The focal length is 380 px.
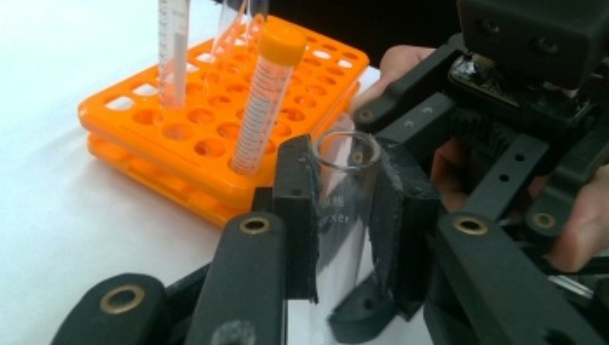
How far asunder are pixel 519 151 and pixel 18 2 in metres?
0.480

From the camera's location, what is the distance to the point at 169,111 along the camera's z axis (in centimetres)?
23.3

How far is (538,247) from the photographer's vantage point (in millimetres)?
112

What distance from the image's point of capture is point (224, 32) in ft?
0.851

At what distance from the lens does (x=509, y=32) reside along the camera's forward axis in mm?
128

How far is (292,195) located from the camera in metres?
0.078

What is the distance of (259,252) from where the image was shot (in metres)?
0.064

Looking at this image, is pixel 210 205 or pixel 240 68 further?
pixel 240 68

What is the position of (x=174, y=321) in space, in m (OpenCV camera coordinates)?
(-0.022, 0.025, 0.064)

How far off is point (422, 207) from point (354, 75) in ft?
0.877

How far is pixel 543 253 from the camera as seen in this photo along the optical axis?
0.114 metres

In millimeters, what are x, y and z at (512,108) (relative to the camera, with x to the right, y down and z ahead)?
(73, -23, 132)

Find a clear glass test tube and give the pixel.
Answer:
[342,215]

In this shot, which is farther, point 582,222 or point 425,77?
point 425,77

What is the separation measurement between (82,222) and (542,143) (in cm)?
23.1

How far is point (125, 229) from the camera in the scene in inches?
8.70

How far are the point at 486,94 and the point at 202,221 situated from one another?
176mm

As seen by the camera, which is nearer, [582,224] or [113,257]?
[582,224]
